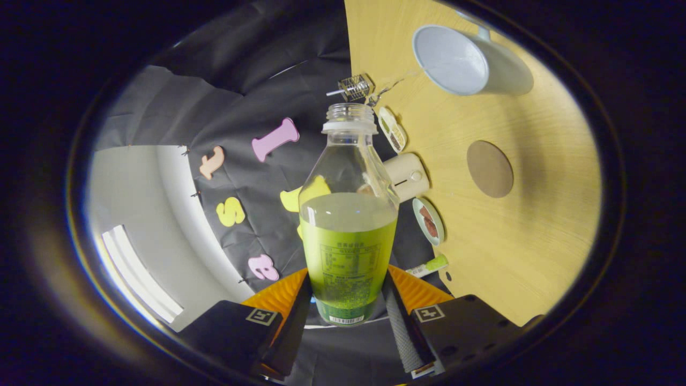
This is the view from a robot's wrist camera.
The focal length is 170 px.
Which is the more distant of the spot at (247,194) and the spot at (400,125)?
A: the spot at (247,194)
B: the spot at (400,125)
A: the spot at (247,194)
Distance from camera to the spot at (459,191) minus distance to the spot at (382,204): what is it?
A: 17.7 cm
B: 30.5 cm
B: 30.5 cm
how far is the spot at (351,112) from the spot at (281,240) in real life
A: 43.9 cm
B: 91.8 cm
B: 91.8 cm
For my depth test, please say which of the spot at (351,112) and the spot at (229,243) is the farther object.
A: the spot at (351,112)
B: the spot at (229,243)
B: the spot at (229,243)
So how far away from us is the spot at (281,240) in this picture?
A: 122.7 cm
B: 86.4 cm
B: 86.4 cm
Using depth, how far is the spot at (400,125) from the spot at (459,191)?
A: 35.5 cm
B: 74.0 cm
A: 35.5 cm
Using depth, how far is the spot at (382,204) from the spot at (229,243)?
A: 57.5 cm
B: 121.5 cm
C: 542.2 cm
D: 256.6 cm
B: 121.5 cm
